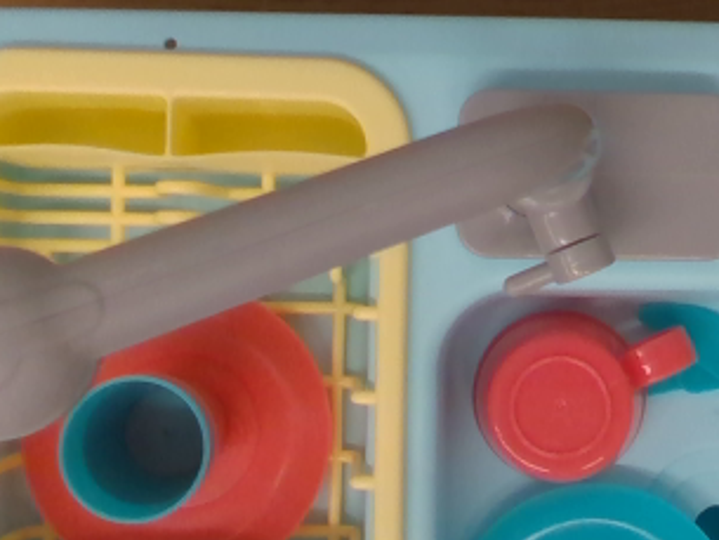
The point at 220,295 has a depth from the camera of 255 mm.
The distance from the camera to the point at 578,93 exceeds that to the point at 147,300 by 162 mm.
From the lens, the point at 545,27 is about 429 mm away.
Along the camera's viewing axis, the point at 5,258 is 247 mm out.
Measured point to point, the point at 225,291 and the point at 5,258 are 36 mm apart.
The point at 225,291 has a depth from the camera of 254 mm.
